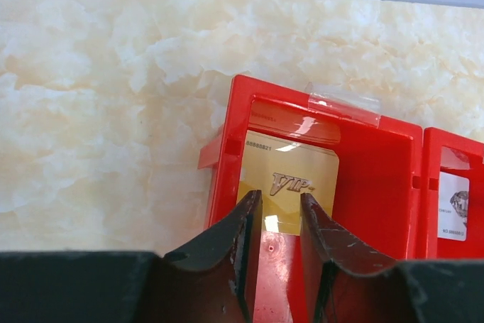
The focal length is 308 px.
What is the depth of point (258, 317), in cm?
21.2
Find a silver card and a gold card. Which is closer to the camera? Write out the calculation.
Silver card: at (454, 214), depth ≈ 25.8 cm
Gold card: at (291, 183), depth ≈ 20.3 cm
Comparison: 20.3 < 25.8
Closer to the camera: gold card
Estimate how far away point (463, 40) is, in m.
0.323
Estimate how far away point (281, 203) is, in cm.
19.9
